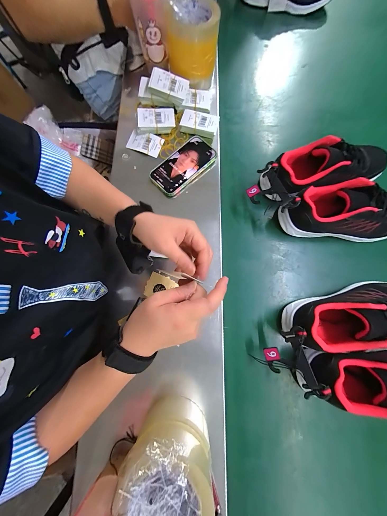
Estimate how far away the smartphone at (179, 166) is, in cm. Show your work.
Opposite edges: (158, 188), (209, 145)
Actual size across the line of sight ≈ 14.8 cm
Size in pixels = sqrt((209 - 158)^2 + (188 - 145)^2) = 67 px
Focal length ≈ 190 px
Distance = focal length * actual size / size in pixels = 190 * 14.8 / 67 = 42.0 cm
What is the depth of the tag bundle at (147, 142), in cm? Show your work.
Opposite edges: (129, 137), (161, 148)
Actual size across the line of sight ≈ 7.7 cm
Size in pixels = sqrt((161 - 129)^2 + (148 - 137)^2) = 34 px
Distance = focal length * actual size / size in pixels = 190 * 7.7 / 34 = 43.0 cm
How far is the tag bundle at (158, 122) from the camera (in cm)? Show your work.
Opposite edges: (137, 121), (175, 121)
Actual size across the line of sight ≈ 8.8 cm
Size in pixels = 175 - 137 = 38 px
Distance = focal length * actual size / size in pixels = 190 * 8.8 / 38 = 44.0 cm
